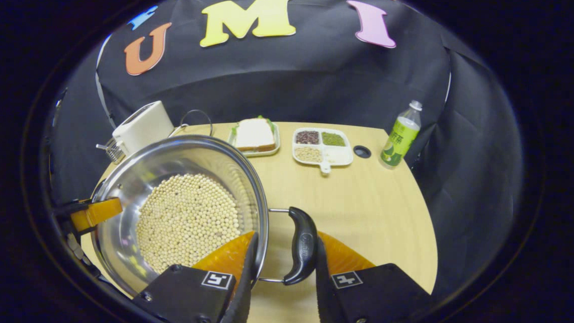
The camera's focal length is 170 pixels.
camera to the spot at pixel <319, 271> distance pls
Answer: 7.4 centimeters
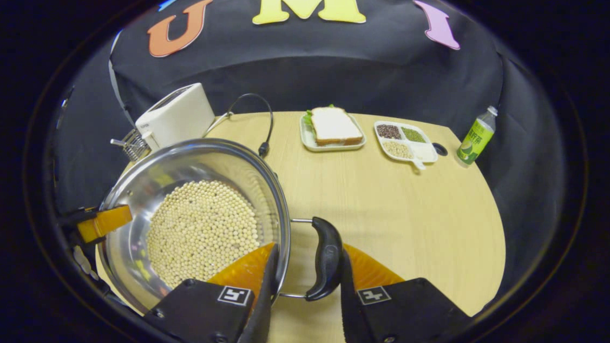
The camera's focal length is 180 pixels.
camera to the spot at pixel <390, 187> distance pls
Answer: 30.9 centimeters
